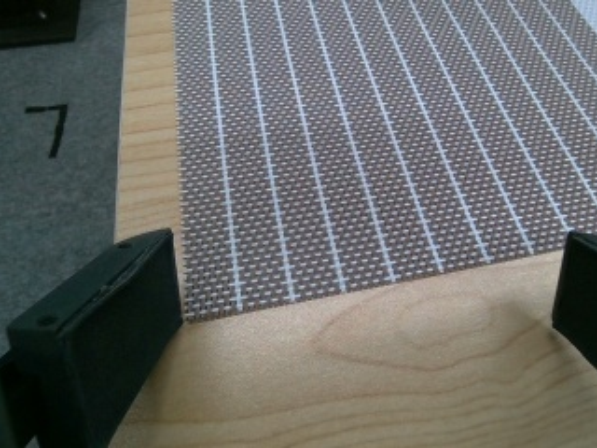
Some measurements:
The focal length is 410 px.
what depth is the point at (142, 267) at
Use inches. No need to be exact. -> Roughly 3 in.
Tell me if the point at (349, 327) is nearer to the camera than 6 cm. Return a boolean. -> False
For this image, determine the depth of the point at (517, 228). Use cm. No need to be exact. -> Roughly 11 cm.
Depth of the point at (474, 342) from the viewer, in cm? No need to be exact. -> Roughly 9 cm.
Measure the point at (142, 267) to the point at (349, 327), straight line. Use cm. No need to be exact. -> Roughly 5 cm.
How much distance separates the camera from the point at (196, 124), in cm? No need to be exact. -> Roughly 13 cm.
